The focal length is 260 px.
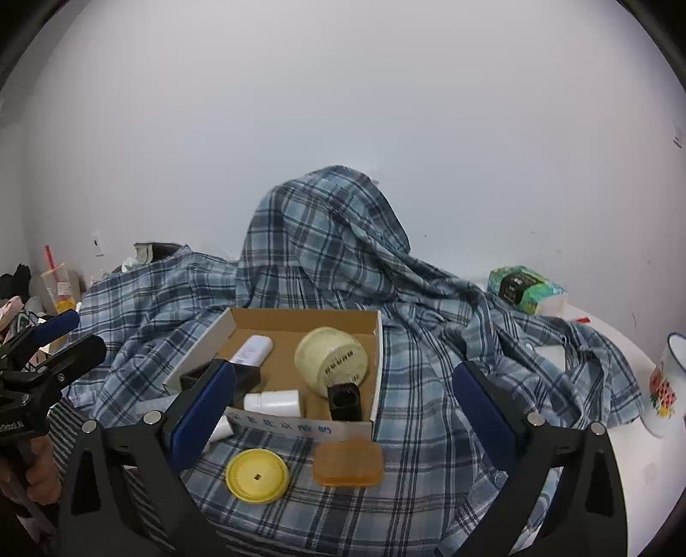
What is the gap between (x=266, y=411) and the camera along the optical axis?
22.9 centimetres

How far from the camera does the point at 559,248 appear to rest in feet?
1.453

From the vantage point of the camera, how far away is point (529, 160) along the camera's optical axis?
38.3cm

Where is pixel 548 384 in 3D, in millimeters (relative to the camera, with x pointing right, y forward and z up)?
(220, 202, -105)

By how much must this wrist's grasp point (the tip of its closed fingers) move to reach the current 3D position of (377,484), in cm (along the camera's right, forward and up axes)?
(2.9, 4.9, -13.4)

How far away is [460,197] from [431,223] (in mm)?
80

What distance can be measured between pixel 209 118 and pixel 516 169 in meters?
0.656

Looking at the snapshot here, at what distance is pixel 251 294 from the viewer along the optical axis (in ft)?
1.423

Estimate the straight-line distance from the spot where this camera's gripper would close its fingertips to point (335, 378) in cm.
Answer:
14.0

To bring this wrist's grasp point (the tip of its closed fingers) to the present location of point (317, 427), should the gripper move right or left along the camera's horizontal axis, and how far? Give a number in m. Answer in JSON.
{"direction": "left", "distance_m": 0.023}

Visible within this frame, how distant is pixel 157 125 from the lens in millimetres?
458

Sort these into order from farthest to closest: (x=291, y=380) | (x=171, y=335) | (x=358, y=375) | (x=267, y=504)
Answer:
(x=171, y=335)
(x=291, y=380)
(x=358, y=375)
(x=267, y=504)

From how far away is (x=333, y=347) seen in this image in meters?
0.250

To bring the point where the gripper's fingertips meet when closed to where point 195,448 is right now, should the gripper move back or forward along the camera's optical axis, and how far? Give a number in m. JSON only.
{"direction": "back", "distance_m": 0.068}

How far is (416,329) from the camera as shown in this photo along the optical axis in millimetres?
347

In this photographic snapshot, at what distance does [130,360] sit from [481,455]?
46.4 cm

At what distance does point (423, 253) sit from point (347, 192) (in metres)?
0.233

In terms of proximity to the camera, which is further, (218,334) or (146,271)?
(146,271)

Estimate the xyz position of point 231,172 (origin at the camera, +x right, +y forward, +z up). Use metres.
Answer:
(-0.241, 0.500, 0.248)

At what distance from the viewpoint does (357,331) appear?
375mm

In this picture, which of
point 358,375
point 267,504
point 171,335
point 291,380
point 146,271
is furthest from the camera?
point 146,271

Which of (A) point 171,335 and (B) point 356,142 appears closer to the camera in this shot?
(A) point 171,335

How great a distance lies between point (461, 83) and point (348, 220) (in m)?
0.360

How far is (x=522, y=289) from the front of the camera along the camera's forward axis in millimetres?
361

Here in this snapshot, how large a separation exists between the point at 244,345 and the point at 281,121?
0.421m

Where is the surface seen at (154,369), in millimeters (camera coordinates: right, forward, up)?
(-268, 294, -120)

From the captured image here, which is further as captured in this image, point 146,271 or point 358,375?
point 146,271
